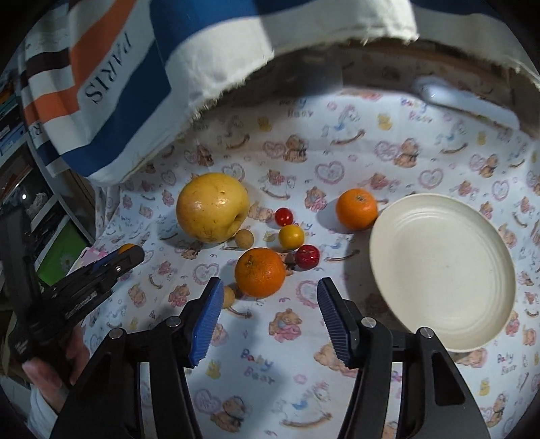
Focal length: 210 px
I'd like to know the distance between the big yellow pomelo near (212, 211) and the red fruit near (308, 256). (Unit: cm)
Around 11.0 cm.
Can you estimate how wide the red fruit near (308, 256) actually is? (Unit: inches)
Around 1.0 in.
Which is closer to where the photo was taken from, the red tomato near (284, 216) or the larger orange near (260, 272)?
The larger orange.
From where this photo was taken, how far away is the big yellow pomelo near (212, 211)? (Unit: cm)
Around 21.5 cm.
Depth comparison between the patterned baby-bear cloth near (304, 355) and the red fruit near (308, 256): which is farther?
The red fruit.
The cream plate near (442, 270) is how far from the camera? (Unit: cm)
Around 15.6 cm.
